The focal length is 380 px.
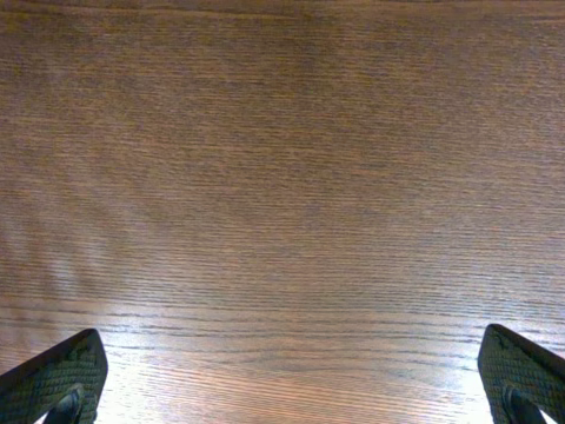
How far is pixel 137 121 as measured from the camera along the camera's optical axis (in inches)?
6.82

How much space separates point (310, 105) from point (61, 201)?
0.131 metres

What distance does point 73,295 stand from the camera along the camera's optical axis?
209 millimetres

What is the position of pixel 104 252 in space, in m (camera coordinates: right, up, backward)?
(-0.091, -0.021, -0.197)

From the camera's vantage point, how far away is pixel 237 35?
0.155m

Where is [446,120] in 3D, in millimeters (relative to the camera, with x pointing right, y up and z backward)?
(66, 37, -152)

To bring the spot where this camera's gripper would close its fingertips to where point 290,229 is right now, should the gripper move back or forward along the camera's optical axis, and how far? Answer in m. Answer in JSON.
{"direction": "forward", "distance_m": 0.082}

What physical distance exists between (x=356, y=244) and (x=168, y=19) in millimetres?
125

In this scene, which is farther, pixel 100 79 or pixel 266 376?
pixel 266 376

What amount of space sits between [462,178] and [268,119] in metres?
0.085

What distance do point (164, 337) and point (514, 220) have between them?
18.2cm

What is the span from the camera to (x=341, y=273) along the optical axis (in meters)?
0.180

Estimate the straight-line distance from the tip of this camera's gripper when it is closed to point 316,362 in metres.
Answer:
0.112

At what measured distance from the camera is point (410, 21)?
0.143m

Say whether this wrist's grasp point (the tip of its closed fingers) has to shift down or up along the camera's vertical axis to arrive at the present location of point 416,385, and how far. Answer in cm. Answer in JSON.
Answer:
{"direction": "down", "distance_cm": 5.5}

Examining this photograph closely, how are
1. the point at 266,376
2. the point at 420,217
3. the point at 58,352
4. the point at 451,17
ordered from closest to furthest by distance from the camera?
1. the point at 58,352
2. the point at 451,17
3. the point at 420,217
4. the point at 266,376

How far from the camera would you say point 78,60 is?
16.9cm

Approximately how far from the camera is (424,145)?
156 millimetres

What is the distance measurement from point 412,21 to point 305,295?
127 millimetres

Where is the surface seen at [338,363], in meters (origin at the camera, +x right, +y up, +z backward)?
(0.029, -0.078, -0.196)

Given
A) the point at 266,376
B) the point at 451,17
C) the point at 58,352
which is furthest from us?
the point at 266,376

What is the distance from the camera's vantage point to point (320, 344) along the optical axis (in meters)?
0.194

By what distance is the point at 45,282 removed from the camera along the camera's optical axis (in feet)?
0.686

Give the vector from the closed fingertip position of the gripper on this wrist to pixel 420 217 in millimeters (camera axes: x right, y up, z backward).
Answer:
(58, 32, -70)

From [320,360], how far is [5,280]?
0.177 metres

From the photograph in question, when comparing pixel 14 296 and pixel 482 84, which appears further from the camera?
pixel 14 296
